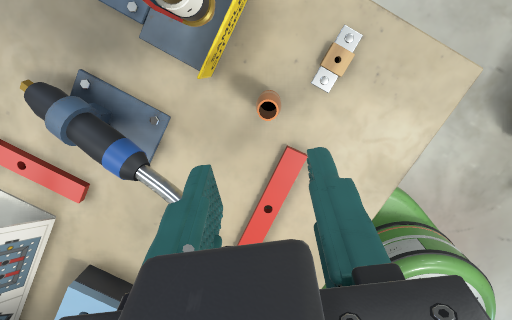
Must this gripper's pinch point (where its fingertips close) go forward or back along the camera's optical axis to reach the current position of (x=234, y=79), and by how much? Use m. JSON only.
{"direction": "forward", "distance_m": 0.206}

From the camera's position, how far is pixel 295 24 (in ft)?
1.125

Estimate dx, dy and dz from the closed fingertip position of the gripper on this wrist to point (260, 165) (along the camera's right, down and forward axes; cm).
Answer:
(0.2, -0.3, 23.5)

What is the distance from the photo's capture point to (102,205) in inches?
16.62

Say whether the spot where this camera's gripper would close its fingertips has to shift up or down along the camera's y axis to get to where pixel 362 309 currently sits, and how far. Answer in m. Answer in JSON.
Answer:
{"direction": "down", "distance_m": 0.021}

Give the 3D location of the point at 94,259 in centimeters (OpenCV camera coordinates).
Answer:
(-23.4, 14.4, 44.8)

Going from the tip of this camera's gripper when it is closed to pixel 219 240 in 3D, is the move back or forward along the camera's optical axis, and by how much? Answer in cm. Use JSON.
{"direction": "back", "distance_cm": 1.9}

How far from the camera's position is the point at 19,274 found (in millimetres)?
433

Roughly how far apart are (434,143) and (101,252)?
1.232 m

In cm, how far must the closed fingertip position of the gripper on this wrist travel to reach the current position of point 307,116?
23.0

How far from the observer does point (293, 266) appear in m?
0.049

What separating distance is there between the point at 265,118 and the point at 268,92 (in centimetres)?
4.2

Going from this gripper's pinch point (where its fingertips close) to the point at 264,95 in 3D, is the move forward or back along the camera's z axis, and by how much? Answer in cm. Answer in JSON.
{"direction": "forward", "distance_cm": 15.6}

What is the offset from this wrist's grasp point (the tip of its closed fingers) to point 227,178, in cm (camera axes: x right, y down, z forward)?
(-4.0, 1.4, 24.2)

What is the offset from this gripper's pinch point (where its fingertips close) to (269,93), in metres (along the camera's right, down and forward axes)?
(0.011, -0.079, 0.162)

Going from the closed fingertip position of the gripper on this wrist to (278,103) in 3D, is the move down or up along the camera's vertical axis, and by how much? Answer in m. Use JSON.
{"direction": "up", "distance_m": 0.066}

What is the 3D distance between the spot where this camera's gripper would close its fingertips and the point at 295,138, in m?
0.229

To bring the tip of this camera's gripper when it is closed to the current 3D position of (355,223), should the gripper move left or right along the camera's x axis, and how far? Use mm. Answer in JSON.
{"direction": "right", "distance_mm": 28}

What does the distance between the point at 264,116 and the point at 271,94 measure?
0.079 feet

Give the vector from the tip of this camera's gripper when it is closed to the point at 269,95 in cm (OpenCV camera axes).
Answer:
(1.0, -7.5, 15.2)
